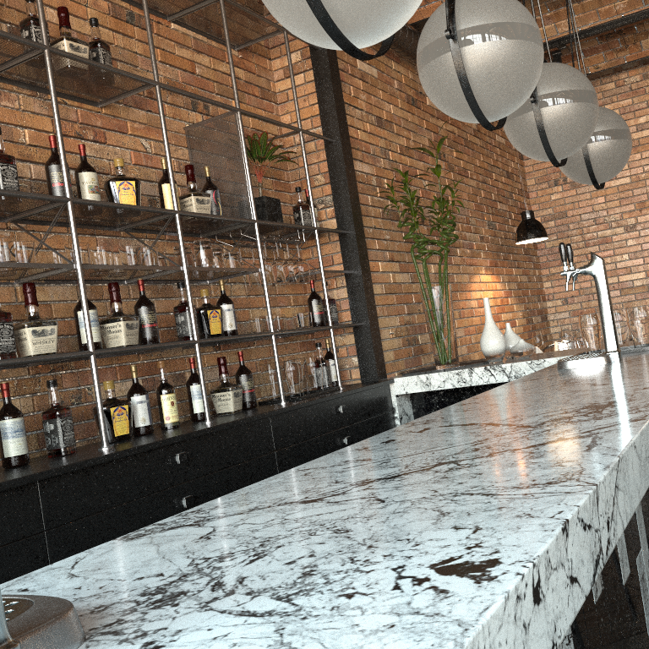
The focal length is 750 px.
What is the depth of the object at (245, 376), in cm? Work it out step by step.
Endpoints: (240, 350), (250, 409)
Real span ≈ 29.8 cm
Apparent span = √((250 − 240)² + (409 − 350)²) = 60 px
Depth = focal length × real span / apparent span = 750 × 29.8 / 60 = 372.5 cm
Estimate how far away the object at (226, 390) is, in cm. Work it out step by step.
Endpoints: (220, 356), (229, 413)
Real span ≈ 27.8 cm
Apparent span = √((229 − 220)² + (413 − 356)²) = 58 px
Depth = focal length × real span / apparent span = 750 × 27.8 / 58 = 359.5 cm
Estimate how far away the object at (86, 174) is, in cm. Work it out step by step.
Endpoints: (79, 144), (92, 214)
Real span ≈ 29.5 cm
Apparent span = √((92 − 79)² + (214 − 144)²) = 71 px
Depth = focal length × real span / apparent span = 750 × 29.5 / 71 = 311.6 cm
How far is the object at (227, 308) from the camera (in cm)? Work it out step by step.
Endpoints: (220, 279), (231, 335)
Real span ≈ 28.2 cm
Apparent span = √((231 − 220)² + (335 − 279)²) = 57 px
Depth = focal length × real span / apparent span = 750 × 28.2 / 57 = 371.1 cm
